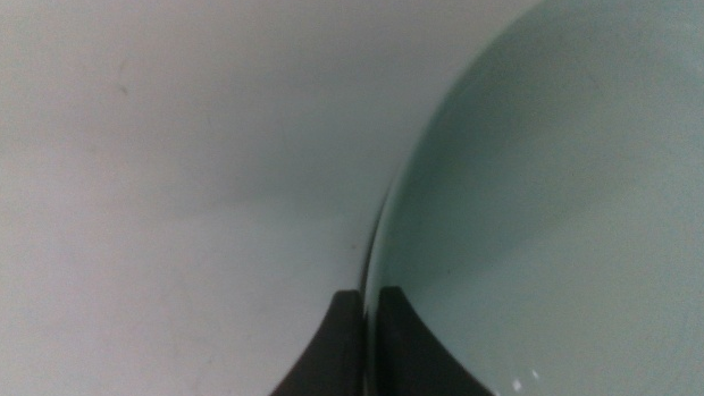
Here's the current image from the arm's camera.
Operator: From the camera's point of view, is the surface at (324,320) or the surface at (365,236) farther away?
Robot: surface at (365,236)
Operator: Is the surface at (554,135) nearer than 23cm to the camera or not? (Y/N)
Robot: Y
Operator: What depth does the camera see the surface at (409,356) at (cm)? Just the number.
Robot: 8.5
Operator: Distance between the surface at (432,135) and the surface at (324,320) please
(Unit: cm) Just the number.
Robot: 7.7
Operator: depth of the surface at (432,135)
(Unit: cm) Just the number.
Robot: 15.6
Operator: Guess how far the surface at (401,10) is from the lens. (Unit: cm) Just the number.
Robot: 17.1
Operator: please estimate depth for the surface at (88,215)
(Unit: cm) Just the number.
Robot: 14.6
Operator: What is the direct line distance between the surface at (401,10) and the surface at (88,215) (cm)? Just the number.
Robot: 11.5
